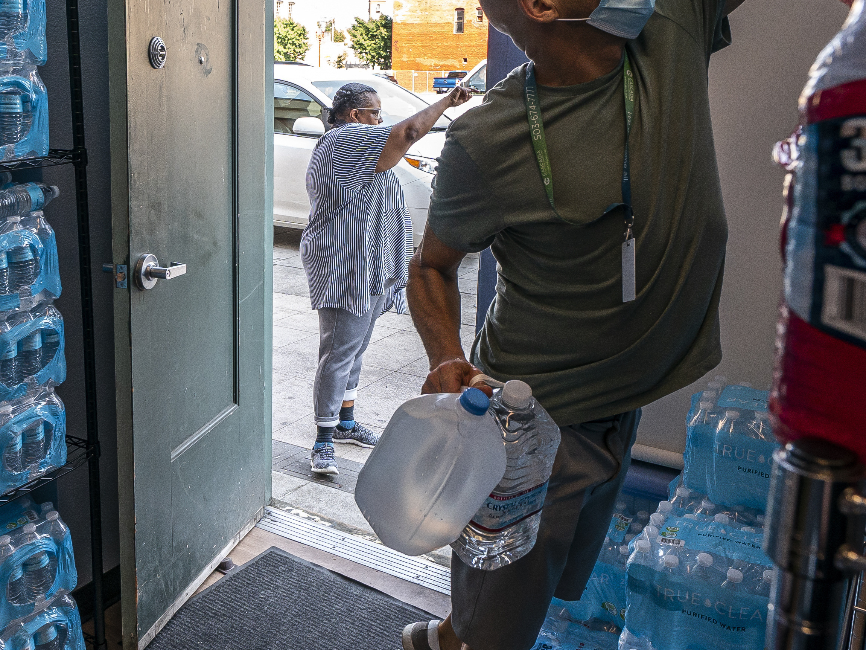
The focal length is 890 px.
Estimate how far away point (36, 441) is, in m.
2.244
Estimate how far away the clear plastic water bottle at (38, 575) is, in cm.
228.1
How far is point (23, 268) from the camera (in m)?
2.166
